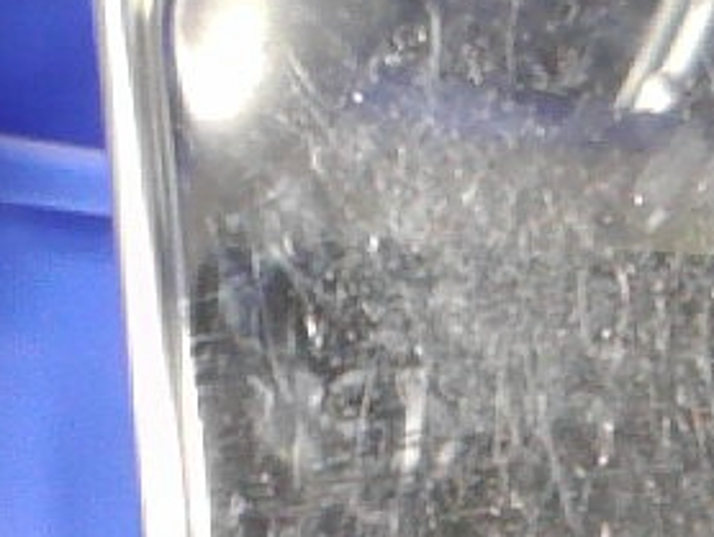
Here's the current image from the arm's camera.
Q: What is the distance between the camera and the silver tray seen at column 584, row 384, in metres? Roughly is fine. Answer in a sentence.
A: The silver tray seen at column 584, row 384 lies at roughly 0.20 m from the camera.
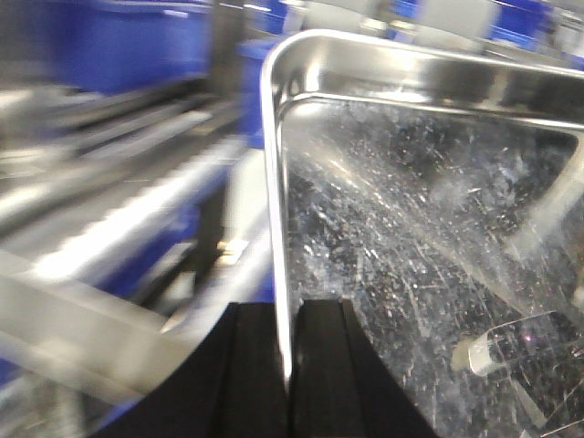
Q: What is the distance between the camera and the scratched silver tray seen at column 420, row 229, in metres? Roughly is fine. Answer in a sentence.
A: The scratched silver tray seen at column 420, row 229 lies at roughly 0.21 m from the camera.
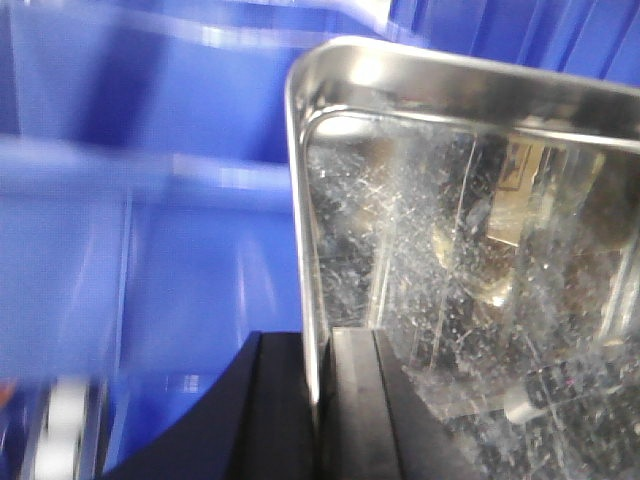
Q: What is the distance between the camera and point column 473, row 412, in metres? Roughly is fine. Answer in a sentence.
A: Point column 473, row 412 lies at roughly 0.19 m from the camera.
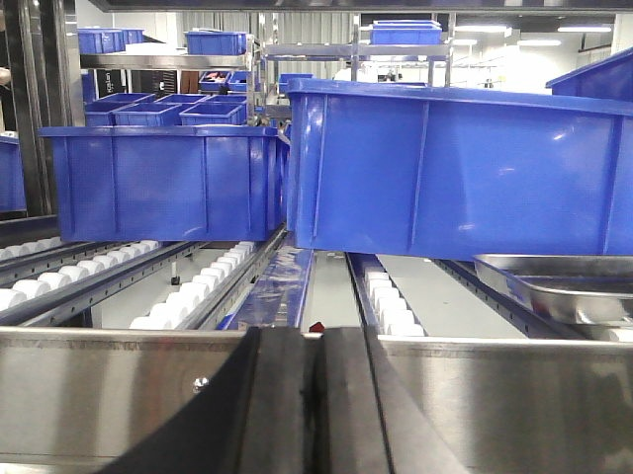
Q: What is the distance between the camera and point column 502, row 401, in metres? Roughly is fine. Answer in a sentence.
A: Point column 502, row 401 lies at roughly 0.23 m from the camera.
